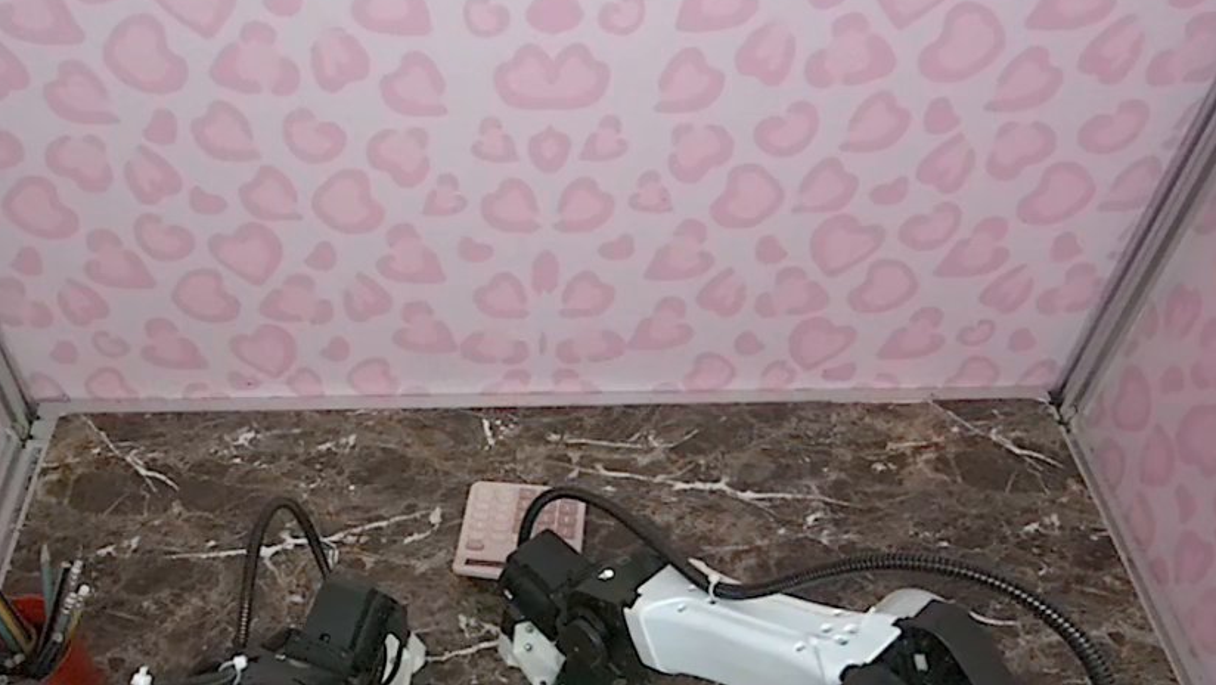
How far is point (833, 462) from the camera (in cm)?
117.9
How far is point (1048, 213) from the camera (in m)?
1.091
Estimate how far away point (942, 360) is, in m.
1.238
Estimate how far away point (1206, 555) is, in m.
1.060
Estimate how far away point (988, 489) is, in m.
1.157
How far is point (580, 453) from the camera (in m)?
1.184
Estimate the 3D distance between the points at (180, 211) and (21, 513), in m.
0.359
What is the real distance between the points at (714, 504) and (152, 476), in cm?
59.5
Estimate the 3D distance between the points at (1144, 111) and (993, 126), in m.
0.130
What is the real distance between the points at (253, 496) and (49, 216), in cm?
33.9
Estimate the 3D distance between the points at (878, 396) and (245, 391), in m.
0.722
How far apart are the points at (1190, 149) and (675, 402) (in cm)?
53.5
